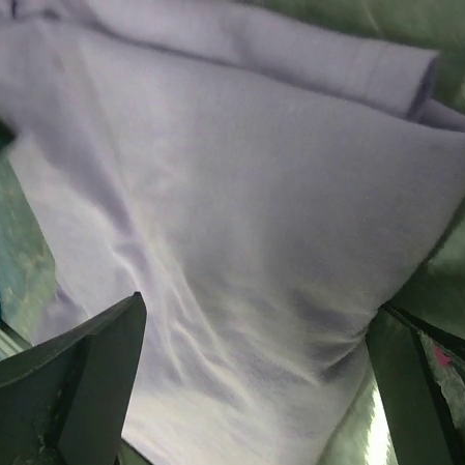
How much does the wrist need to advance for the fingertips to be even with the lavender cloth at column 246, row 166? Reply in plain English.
4 centimeters or so.
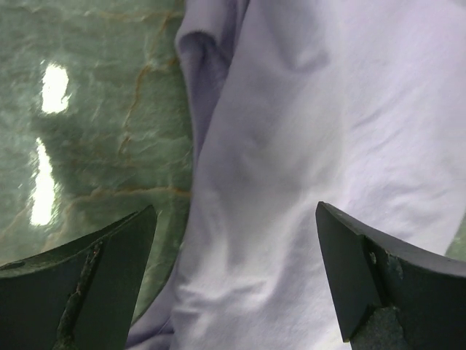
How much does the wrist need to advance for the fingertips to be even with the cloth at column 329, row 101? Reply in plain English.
6 centimeters or so.
